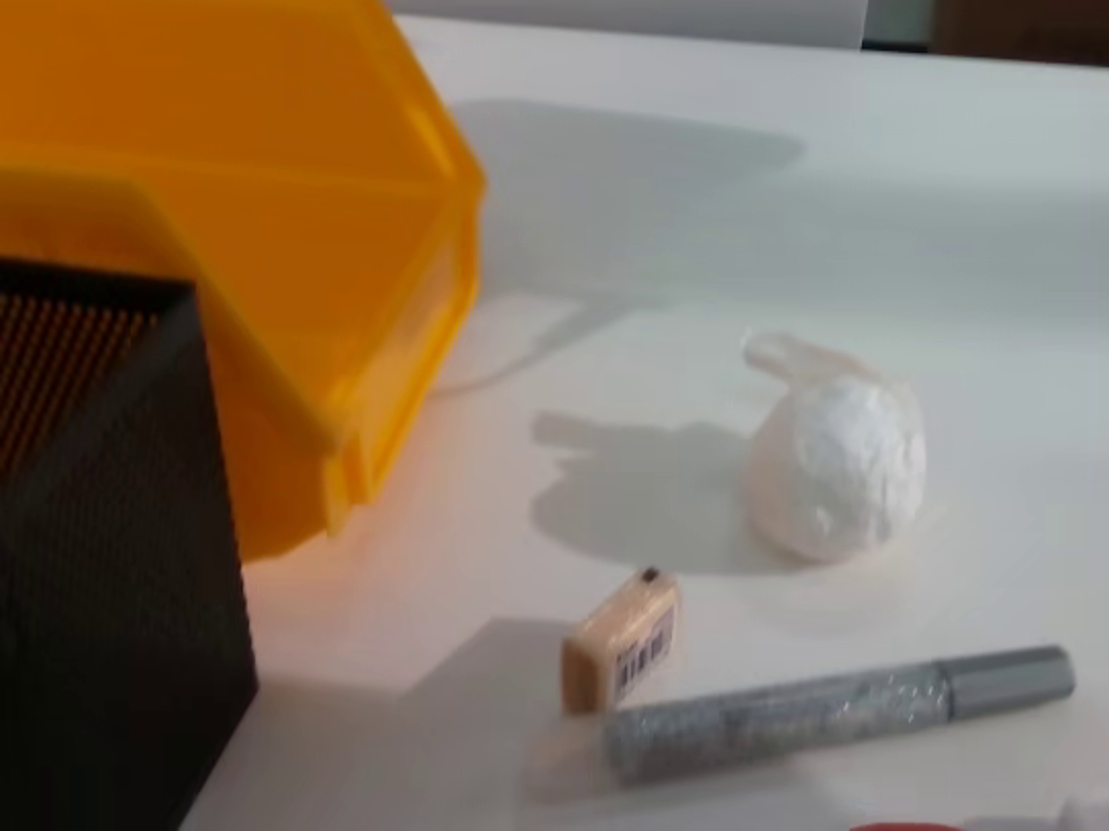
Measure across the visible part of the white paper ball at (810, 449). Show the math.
Real size ≈ 4.9 cm
Endpoints: (746, 448), (926, 451)
Apparent size = √((926 − 746)² + (451 − 448)²) = 180 px
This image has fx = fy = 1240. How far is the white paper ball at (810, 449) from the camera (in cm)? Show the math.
Depth = focal length × real size ÷ apparent size = 1240 × 4.9 ÷ 180 = 33.8 cm
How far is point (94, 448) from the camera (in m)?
0.212
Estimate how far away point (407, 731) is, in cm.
28.8
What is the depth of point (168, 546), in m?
0.243
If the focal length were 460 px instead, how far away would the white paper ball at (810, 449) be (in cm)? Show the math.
Depth = focal length × real size ÷ apparent size = 460 × 4.9 ÷ 180 = 12.5 cm
